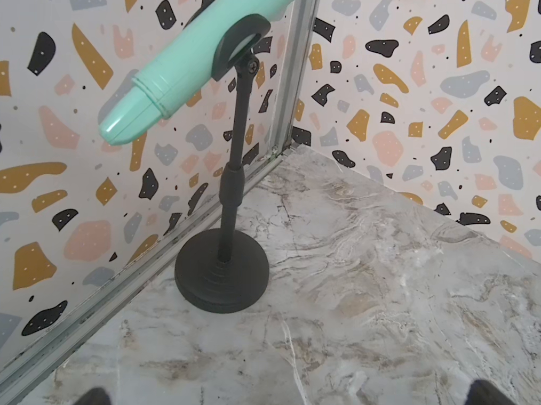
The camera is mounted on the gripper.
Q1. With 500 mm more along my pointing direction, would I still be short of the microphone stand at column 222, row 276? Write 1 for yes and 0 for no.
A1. 0

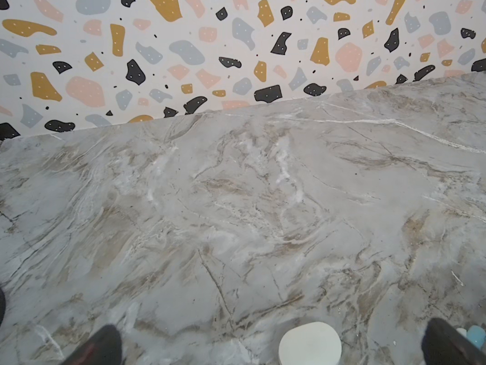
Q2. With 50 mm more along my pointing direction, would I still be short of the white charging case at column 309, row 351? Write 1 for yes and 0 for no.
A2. 1

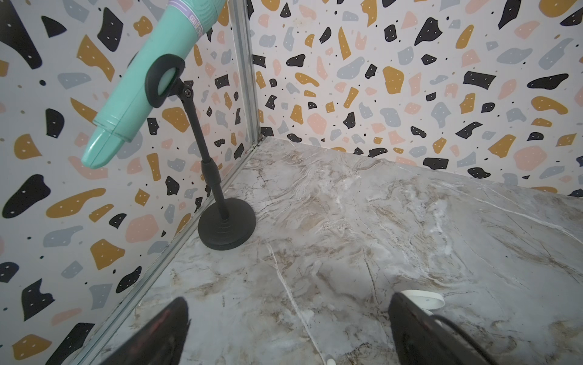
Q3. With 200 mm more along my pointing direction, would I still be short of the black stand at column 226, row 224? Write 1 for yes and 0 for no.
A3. 1

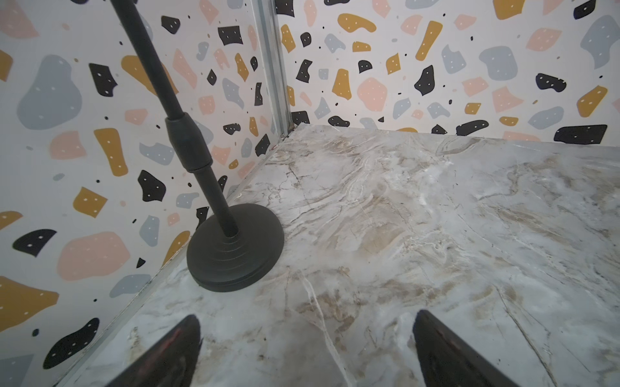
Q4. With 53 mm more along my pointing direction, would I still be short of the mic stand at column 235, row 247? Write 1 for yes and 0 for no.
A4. 1

